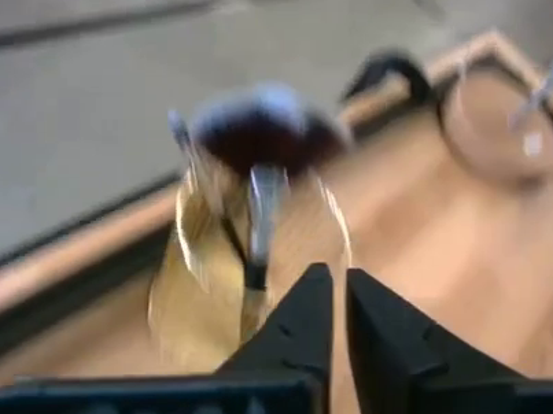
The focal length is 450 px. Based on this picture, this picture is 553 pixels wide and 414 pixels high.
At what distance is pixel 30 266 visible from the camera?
242 millimetres

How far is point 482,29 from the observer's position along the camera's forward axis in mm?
2623

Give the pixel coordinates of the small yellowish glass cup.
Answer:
(249,266)

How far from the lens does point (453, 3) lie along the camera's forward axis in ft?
8.725

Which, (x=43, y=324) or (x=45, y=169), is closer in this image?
(x=43, y=324)

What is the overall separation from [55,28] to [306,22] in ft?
3.391

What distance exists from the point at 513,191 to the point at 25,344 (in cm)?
43.8

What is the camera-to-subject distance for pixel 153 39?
5.336 feet

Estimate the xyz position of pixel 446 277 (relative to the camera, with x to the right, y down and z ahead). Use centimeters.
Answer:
(13.8, 5.7, 35.1)

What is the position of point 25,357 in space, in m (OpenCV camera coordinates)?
(-0.126, 0.076, 0.230)

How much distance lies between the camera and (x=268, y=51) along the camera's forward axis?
1811 millimetres

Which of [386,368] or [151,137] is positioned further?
[151,137]

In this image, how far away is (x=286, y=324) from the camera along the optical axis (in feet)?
0.242

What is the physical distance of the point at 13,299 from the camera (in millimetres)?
232

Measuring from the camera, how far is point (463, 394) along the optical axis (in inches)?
1.83

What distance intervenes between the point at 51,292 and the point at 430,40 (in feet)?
8.098

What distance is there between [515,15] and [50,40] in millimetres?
2848

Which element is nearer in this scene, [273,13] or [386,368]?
[386,368]
